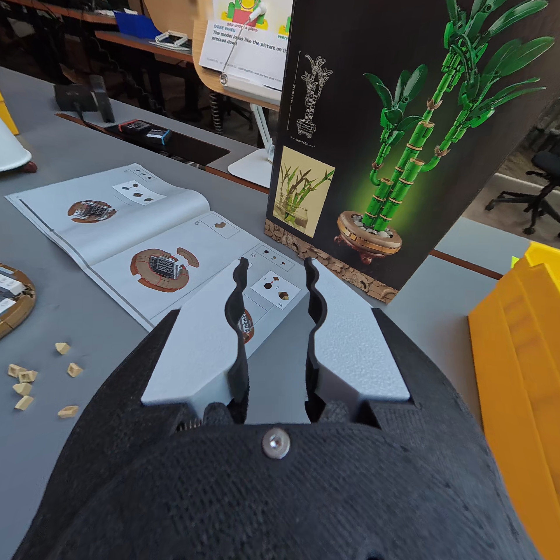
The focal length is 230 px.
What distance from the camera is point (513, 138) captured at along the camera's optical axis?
15.4 cm

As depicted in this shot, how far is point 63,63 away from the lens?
7.800 ft

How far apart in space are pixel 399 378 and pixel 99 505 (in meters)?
0.07

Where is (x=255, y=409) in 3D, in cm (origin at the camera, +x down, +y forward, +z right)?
(10.2, 18.6, -2.0)

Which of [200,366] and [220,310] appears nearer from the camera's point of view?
[200,366]

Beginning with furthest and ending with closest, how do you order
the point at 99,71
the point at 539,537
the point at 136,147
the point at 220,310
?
the point at 99,71
the point at 136,147
the point at 539,537
the point at 220,310

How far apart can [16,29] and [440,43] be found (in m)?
3.65

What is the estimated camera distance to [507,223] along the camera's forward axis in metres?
2.16

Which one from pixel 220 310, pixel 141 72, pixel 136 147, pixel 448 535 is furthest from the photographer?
pixel 141 72

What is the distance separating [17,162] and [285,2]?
16.31 inches

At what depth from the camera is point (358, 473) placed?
4.6cm

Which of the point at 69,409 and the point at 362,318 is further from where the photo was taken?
the point at 69,409

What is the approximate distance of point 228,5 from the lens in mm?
311

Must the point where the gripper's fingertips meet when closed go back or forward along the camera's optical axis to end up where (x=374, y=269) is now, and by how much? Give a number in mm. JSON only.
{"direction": "forward", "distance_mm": 109}

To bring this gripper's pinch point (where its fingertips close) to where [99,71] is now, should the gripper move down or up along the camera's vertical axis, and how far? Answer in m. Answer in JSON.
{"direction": "up", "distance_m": 2.433}

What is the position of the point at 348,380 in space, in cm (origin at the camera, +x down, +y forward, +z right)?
(2.9, 6.7, 1.9)

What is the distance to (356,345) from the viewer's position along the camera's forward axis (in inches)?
3.06

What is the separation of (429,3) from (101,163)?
471 mm

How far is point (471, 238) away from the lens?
417 mm

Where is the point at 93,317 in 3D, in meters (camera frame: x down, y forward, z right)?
(0.034, 0.216, -0.172)

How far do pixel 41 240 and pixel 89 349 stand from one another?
0.17 metres

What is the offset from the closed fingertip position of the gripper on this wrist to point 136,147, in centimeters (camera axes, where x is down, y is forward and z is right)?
(-24.6, 30.5, -27.8)

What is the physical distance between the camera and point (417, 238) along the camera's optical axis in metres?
0.22

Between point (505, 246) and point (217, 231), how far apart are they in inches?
19.43

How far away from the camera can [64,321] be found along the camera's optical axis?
20.9cm

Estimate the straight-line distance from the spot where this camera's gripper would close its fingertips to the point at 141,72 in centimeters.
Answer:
280.2
